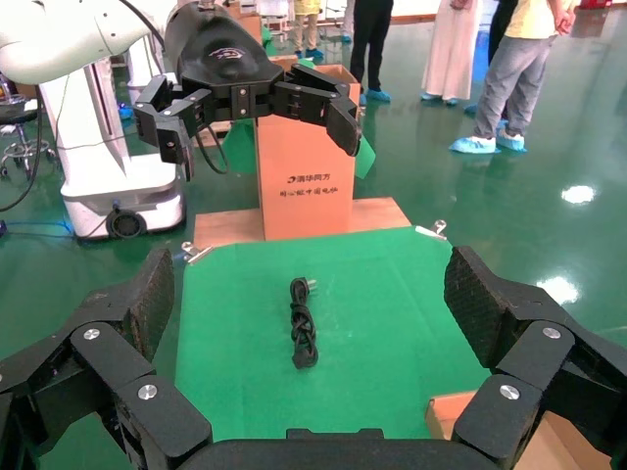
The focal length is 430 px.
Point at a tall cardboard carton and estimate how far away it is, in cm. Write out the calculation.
Location: (306, 166)
Endpoints: (260, 178), (354, 174)
Span in the image = sqrt((354 - 260)^2 + (178 - 174)^2) = 94 px
Real span ≈ 40.2 cm
Depth = focal length * real span / span in the image = 430 * 40.2 / 94 = 183.9 cm
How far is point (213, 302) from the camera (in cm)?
84.1
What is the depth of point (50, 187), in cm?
287.1
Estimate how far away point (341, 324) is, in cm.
78.3
